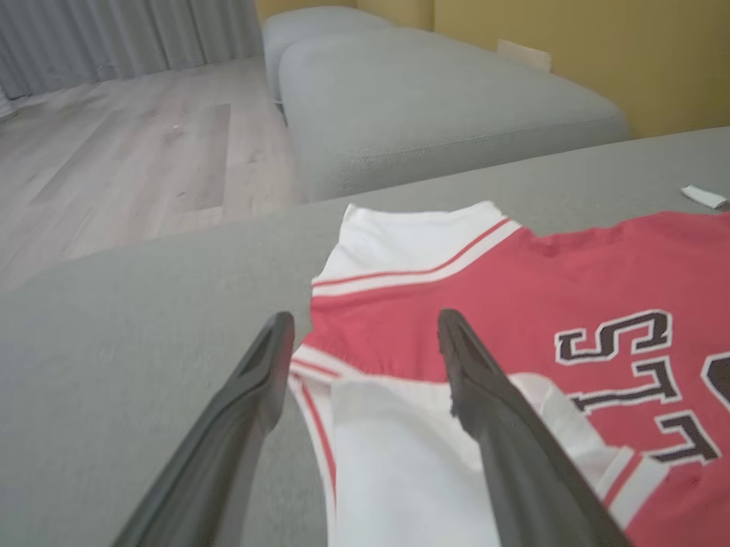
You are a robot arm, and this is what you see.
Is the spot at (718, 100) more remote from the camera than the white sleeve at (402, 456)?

Yes.

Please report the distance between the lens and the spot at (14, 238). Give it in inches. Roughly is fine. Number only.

45

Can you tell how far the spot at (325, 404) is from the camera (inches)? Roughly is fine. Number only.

8

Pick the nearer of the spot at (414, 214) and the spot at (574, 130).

spot at (414, 214)

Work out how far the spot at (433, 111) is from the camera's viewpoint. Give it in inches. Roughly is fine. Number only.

25

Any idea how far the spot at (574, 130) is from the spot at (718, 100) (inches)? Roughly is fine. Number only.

9

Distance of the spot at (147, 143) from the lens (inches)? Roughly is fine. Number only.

68

